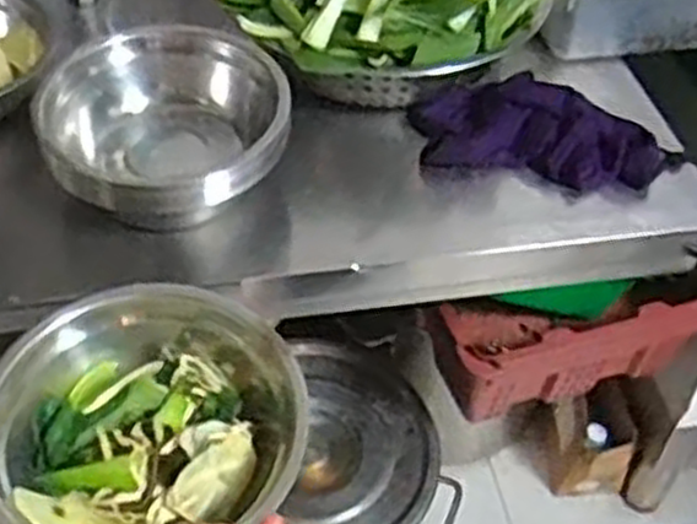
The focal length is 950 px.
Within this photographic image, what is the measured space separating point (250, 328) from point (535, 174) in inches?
12.25

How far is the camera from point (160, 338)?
0.642m

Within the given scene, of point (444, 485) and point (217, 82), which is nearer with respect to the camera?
point (217, 82)

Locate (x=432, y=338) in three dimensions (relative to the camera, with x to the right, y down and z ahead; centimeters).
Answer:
(10.5, 9.5, 121.7)

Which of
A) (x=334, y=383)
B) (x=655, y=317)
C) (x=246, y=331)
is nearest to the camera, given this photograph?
(x=246, y=331)

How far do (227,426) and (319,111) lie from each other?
35.5cm

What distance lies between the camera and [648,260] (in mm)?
790

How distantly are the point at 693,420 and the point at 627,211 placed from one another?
1.907ft

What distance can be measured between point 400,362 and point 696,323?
38.0 centimetres

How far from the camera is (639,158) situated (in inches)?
31.50

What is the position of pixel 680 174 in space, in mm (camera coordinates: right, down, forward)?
(277, -73, 808)

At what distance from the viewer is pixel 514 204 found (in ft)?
2.639

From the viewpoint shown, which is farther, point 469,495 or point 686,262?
point 469,495

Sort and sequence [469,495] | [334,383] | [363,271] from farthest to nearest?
[469,495]
[334,383]
[363,271]

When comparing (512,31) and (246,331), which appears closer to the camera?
(246,331)

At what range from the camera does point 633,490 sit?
1464 millimetres

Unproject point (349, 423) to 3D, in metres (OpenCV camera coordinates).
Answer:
(0.000, 0.201, 1.210)

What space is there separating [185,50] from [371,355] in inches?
23.59

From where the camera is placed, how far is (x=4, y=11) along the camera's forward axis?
85.5 centimetres

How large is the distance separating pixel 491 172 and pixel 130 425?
1.230 feet

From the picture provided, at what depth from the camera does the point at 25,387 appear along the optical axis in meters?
0.566

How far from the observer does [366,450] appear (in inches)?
47.03

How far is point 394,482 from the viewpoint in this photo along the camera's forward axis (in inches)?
45.70
